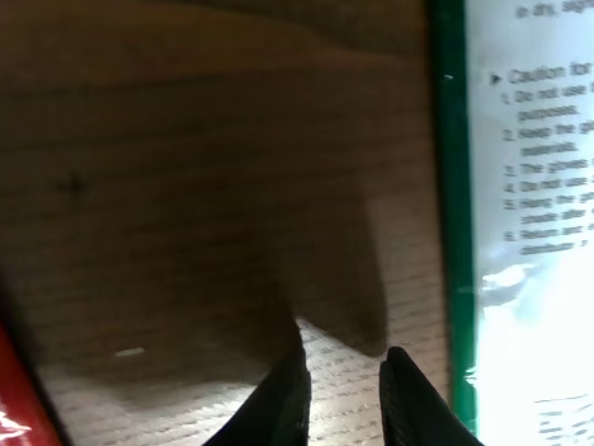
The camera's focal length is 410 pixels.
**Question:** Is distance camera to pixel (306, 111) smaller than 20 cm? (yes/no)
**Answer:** yes

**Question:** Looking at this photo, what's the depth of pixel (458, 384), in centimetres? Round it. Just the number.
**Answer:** 10

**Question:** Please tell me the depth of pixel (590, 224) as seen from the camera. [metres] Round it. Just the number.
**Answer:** 0.08

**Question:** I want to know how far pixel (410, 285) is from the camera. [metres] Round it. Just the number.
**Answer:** 0.09

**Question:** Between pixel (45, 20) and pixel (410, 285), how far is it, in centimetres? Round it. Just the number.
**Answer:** 8

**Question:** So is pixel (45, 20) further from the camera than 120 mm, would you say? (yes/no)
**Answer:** no

